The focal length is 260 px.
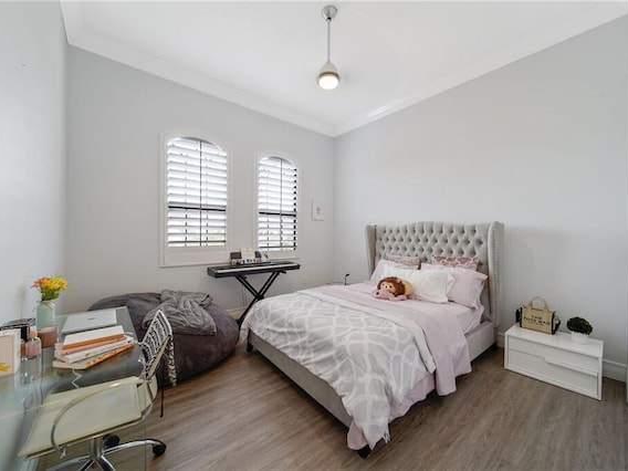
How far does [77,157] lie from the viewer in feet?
9.14

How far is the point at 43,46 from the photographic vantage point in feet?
5.72

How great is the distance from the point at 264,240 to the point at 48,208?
2.58m

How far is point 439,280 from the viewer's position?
109 inches

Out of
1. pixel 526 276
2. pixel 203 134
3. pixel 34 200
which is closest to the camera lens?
pixel 34 200

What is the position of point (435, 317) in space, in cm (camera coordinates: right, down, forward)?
(103, 70, 220)

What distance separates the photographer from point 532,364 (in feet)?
7.73

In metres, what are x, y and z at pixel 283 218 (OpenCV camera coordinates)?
(-0.52, -0.29, 4.47)

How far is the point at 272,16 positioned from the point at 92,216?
2.78m

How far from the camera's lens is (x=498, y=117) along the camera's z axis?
2.99 m

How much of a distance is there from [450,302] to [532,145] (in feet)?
6.16

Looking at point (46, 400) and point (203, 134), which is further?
point (203, 134)

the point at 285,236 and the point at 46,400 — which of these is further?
the point at 285,236

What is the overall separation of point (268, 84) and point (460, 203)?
10.0ft

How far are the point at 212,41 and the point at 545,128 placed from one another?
3620 millimetres

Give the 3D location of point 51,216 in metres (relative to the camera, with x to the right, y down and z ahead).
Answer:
(-2.09, -0.15, 2.09)

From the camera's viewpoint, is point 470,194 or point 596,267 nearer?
point 596,267

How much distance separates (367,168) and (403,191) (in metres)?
0.85

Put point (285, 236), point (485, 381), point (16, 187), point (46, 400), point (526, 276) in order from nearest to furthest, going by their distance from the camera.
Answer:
1. point (46, 400)
2. point (16, 187)
3. point (485, 381)
4. point (526, 276)
5. point (285, 236)

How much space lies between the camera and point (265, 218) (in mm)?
4250

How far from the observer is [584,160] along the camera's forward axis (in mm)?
2436

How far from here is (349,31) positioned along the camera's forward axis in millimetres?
2634

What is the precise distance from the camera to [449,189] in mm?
3424
